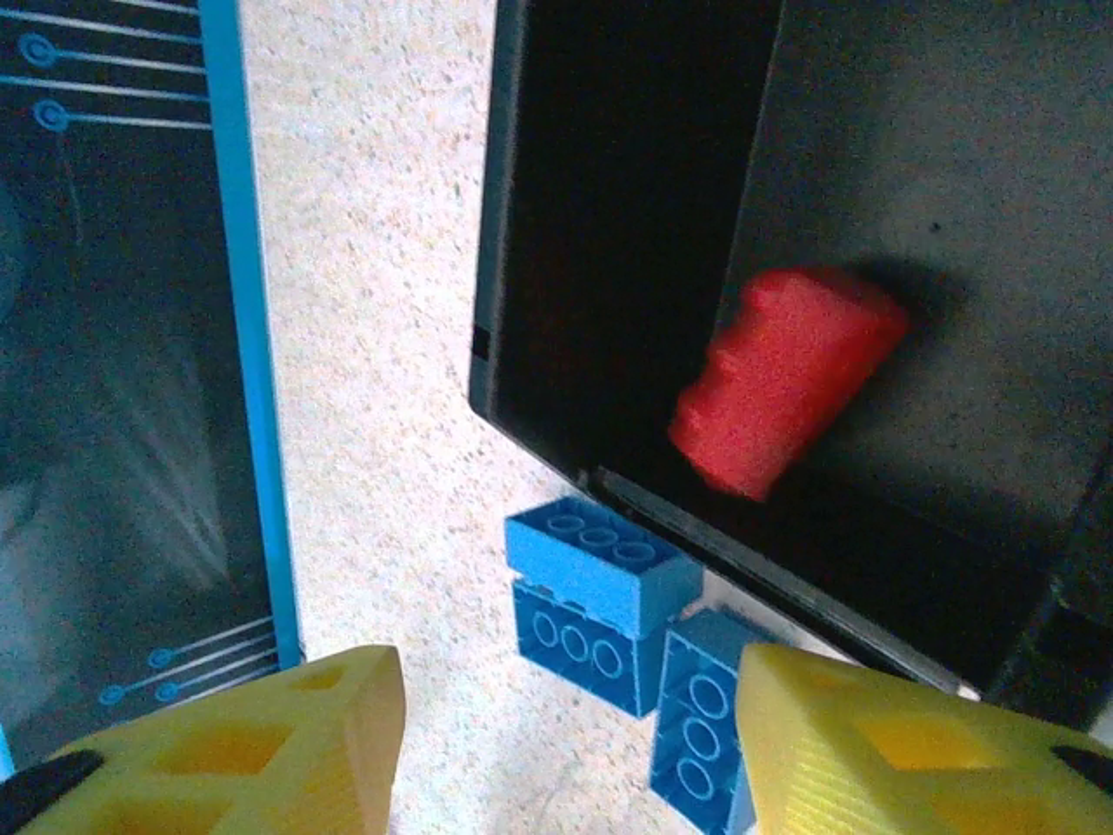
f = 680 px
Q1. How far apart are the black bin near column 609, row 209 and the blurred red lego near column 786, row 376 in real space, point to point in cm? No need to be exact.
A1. 5

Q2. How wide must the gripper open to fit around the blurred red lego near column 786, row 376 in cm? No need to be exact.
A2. 3

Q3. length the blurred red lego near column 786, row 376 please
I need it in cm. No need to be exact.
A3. 5

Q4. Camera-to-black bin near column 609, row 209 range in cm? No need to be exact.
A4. 14

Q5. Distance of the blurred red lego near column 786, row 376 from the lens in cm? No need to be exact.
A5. 14

